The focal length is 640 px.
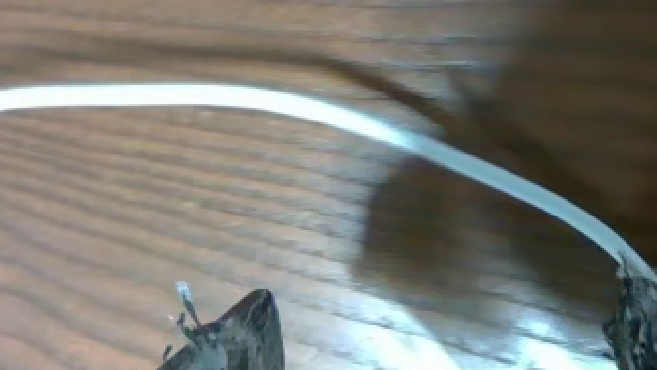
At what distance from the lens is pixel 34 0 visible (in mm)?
143

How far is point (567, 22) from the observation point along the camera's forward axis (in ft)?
0.287

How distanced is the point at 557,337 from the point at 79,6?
0.112 m

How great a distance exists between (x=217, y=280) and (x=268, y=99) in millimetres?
39

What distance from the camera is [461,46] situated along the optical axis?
0.318ft

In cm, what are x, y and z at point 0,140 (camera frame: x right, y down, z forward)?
(-7.3, -1.1, 15.9)

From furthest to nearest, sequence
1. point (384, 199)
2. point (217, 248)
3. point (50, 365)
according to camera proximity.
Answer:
point (50, 365) → point (217, 248) → point (384, 199)

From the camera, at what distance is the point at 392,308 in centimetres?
11.4

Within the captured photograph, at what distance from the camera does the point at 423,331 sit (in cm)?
11.2

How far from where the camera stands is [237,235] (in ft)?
0.423

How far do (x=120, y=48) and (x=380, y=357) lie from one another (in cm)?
7.9

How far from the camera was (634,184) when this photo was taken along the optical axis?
0.288 feet

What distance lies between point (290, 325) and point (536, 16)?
74 mm

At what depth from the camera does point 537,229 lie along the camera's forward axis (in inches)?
3.83

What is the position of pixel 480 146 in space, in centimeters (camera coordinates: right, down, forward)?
(2.4, -0.6, 9.9)

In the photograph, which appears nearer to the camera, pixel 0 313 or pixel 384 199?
pixel 384 199

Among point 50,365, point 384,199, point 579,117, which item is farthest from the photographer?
point 50,365

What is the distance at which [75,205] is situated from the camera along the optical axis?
0.494 ft

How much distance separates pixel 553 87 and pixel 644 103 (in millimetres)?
13

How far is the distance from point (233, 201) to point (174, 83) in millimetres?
26

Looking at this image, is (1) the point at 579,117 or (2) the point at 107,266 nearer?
(1) the point at 579,117

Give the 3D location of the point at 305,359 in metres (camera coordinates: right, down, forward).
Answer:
(-0.003, 0.033, 0.127)
